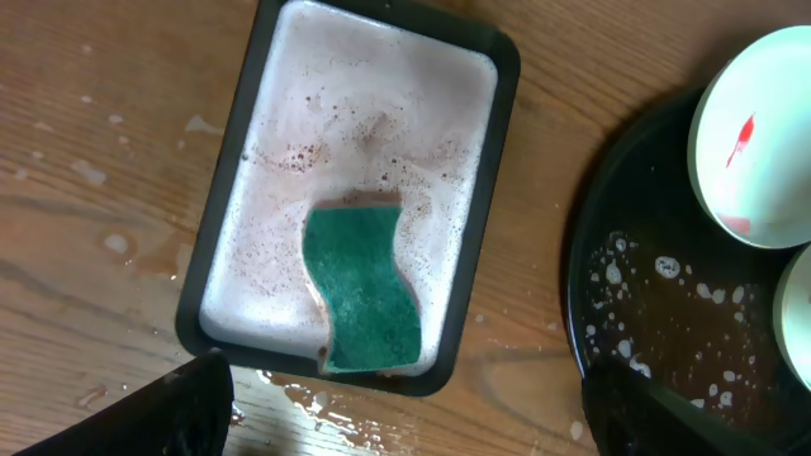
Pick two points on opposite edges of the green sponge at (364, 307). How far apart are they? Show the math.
Real size ≈ 11.3 cm
Endpoints: (347, 208), (375, 370)
Apparent size = √((375 - 347)² + (370 - 208)²) = 164 px
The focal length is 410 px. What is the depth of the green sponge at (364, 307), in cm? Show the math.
Distance = focal length × real size / apparent size = 410 × 11.3 / 164 = 28.2 cm
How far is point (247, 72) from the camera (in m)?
0.285
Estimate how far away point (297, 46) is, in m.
0.296
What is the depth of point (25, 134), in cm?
27.6
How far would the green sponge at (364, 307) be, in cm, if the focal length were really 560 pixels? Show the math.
Distance = focal length × real size / apparent size = 560 × 11.3 / 164 = 38.6 cm
